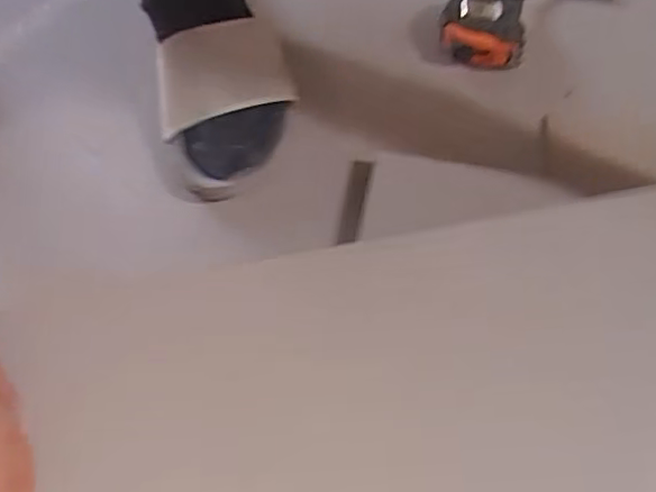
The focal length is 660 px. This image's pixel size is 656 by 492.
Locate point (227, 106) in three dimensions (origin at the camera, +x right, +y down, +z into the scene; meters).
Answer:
(-0.080, -0.112, 0.530)

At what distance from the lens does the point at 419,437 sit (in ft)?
1.508

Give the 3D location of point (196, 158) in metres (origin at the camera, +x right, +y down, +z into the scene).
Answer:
(-0.105, -0.069, 0.530)

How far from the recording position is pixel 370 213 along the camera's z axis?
1.678 ft

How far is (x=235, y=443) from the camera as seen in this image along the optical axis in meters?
0.508

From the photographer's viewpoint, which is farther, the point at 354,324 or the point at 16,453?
the point at 354,324

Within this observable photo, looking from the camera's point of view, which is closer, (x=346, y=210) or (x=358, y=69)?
(x=346, y=210)

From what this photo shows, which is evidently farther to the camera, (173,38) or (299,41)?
(299,41)

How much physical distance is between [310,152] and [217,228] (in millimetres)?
141

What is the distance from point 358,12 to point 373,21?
0.064 feet

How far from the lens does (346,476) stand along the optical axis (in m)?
0.473

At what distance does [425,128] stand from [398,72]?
3.03 inches

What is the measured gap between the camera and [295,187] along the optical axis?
0.650 m

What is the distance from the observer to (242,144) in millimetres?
529

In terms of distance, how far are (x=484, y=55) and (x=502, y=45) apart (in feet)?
0.096

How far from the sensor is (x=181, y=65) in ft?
1.757

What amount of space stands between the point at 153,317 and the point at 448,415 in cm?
25.3

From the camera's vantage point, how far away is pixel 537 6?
602 mm

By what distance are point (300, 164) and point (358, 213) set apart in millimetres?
170

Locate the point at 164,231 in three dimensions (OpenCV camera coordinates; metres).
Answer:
(-0.142, -0.013, 0.583)

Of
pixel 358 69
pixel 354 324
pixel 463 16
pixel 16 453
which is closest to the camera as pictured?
pixel 16 453

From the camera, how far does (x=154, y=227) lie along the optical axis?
58.4 centimetres

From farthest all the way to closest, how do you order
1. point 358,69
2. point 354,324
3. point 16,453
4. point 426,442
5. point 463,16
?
point 358,69 > point 463,16 > point 354,324 > point 426,442 > point 16,453
